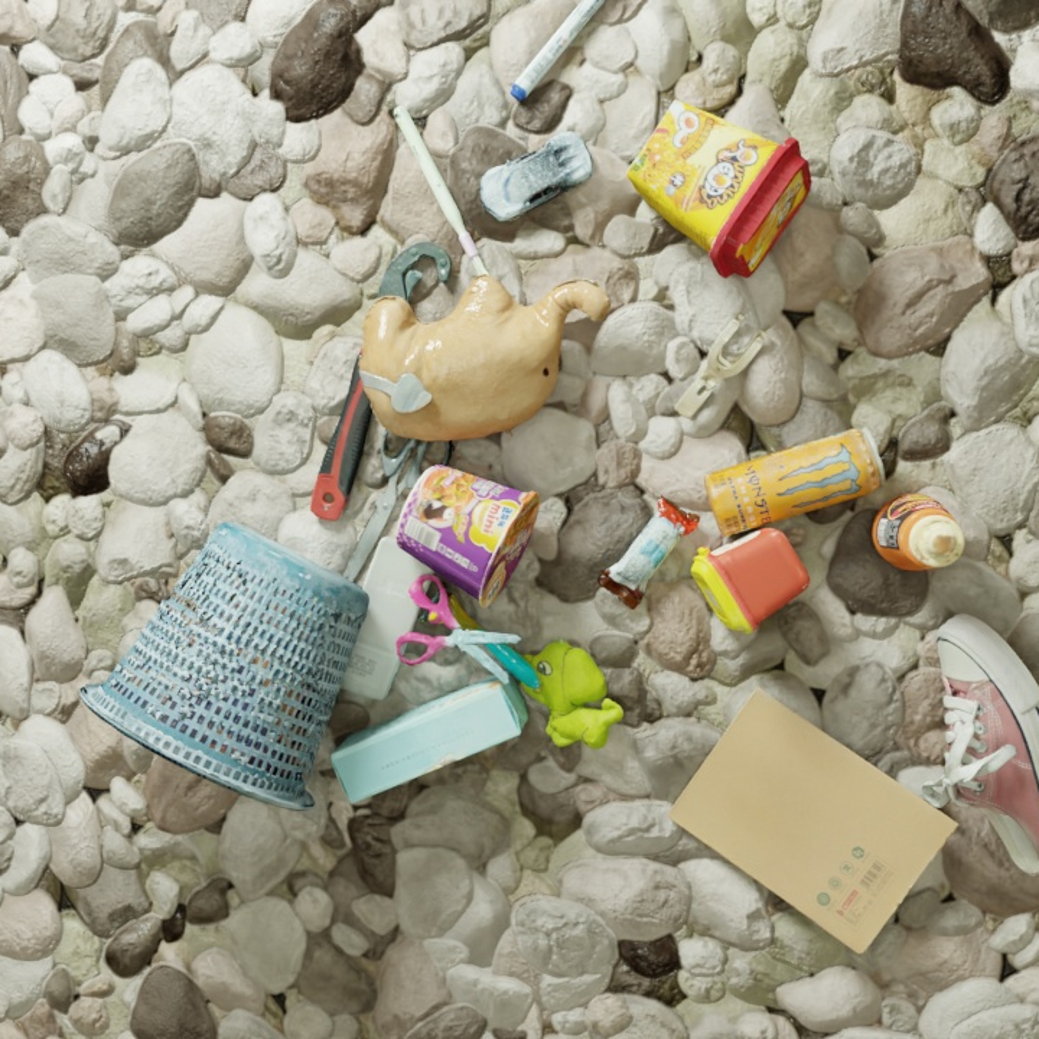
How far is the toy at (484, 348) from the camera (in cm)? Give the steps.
Edge pixels: (359, 369), (608, 314)
Physical size ≈ 22.5 cm
Apparent size = √((608 - 359)² + (369 - 314)²) = 255 px
Focal length ≈ 1320 px
Depth = focal length · physical size / apparent size = 1320 · 22.5 / 255 = 116.5 cm
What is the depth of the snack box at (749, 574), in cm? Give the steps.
Edge pixels: (706, 602), (795, 549)
Physical size ≈ 8.9 cm
Apparent size = √((795 - 706)² + (602 - 549)²) = 104 px
Depth = focal length · physical size / apparent size = 1320 · 8.9 / 104 = 113.0 cm
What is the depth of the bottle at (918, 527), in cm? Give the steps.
Edge pixels: (871, 537), (965, 537)
Physical size ≈ 7.8 cm
Apparent size = 965 - 871 = 94 px
Depth = focal length · physical size / apparent size = 1320 · 7.8 / 94 = 109.5 cm
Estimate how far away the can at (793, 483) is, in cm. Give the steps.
Edge pixels: (710, 507), (879, 455)
Physical size ≈ 15.4 cm
Apparent size = √((879 - 710)² + (507 - 455)²) = 177 px
Depth = focal length · physical size / apparent size = 1320 · 15.4 / 177 = 114.8 cm
